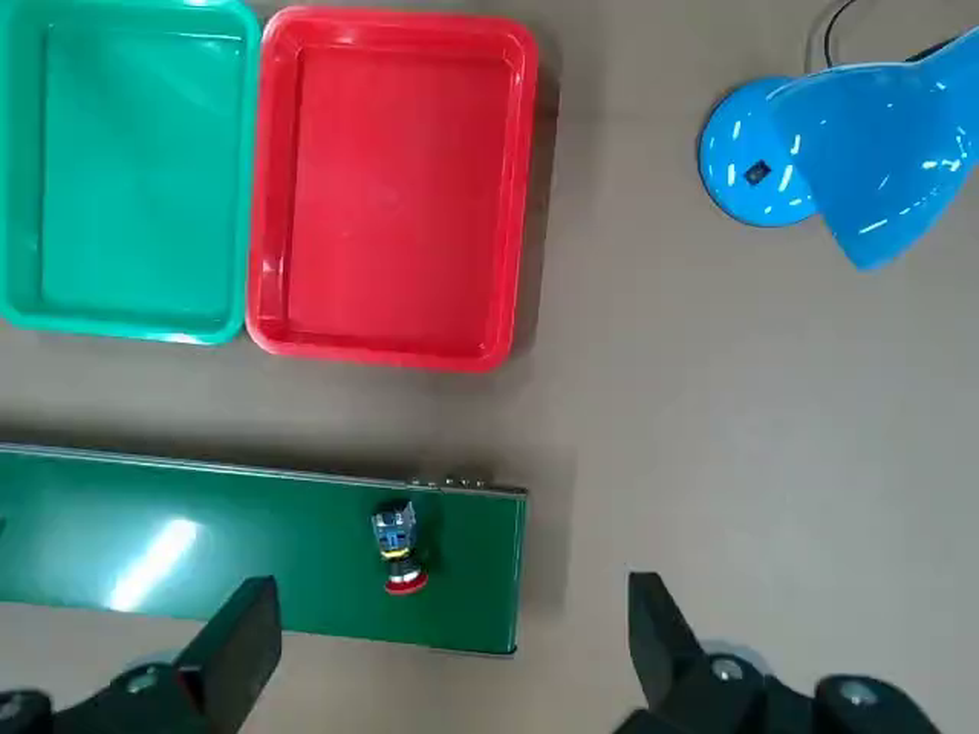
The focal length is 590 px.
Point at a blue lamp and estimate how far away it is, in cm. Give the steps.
Position in the image: (865, 144)
Endpoints: (831, 67), (877, 265)
Span in pixels = √((877 − 831)² + (265 − 67)²) = 203 px
Real span ≈ 10.0 cm
Distance = focal length × real span ÷ span in pixels = 590 × 10.0 ÷ 203 = 29.1 cm
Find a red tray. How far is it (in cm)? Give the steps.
Position in the image: (395, 115)
Endpoints: (255, 178), (525, 198)
Span in pixels = √((525 − 255)² + (198 − 178)²) = 271 px
Real span ≈ 26.2 cm
Distance = focal length × real span ÷ span in pixels = 590 × 26.2 ÷ 271 = 57.0 cm
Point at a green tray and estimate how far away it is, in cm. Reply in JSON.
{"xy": [103, 531], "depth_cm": 56.9}
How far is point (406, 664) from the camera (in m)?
0.633
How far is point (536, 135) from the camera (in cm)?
58.3
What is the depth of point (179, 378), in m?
0.622
